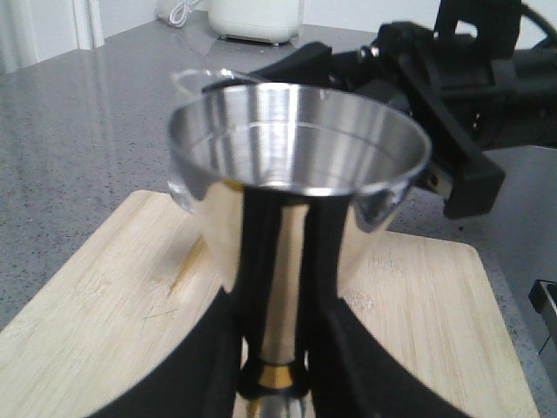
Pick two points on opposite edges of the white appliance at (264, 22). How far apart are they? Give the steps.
Physical span: about 19.9 cm
Opposite edges: (210, 22), (300, 22)
Span in pixels = 300 - 210 = 90 px
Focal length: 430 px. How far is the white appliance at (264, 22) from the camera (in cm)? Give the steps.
Distance = focal length * physical span / span in pixels = 430 * 19.9 / 90 = 95.1 cm
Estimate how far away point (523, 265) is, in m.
0.374
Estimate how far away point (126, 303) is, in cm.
25.4
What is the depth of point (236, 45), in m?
0.928
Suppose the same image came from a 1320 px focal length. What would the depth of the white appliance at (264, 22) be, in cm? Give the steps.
Distance = focal length * physical span / span in pixels = 1320 * 19.9 / 90 = 291.9 cm
